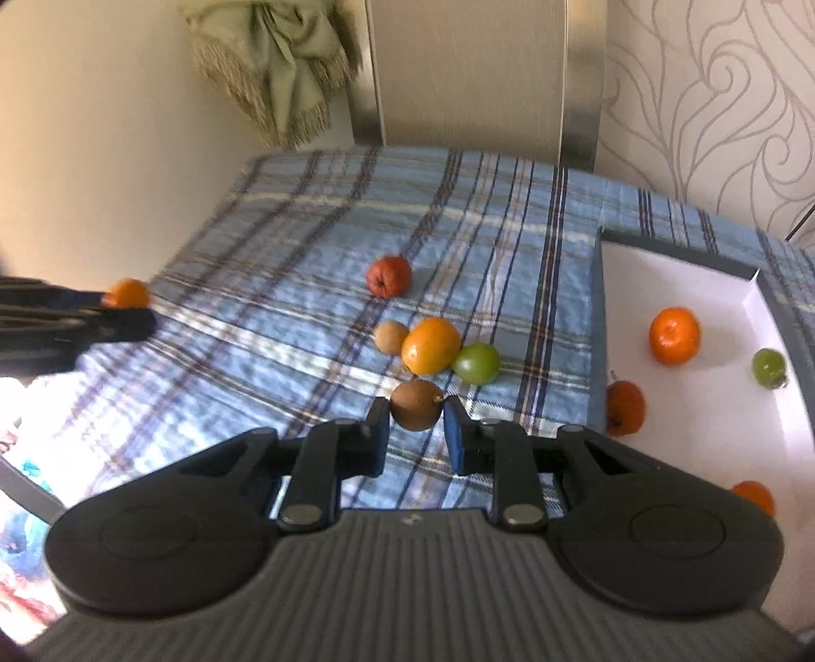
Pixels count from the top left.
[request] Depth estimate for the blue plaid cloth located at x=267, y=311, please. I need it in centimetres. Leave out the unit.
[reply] 29.8
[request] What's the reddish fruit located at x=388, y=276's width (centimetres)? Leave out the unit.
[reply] 3.5
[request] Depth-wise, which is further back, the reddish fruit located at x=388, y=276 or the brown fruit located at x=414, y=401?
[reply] reddish fruit
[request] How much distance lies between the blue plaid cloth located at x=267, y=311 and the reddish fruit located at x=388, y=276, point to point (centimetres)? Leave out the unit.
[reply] 10.7
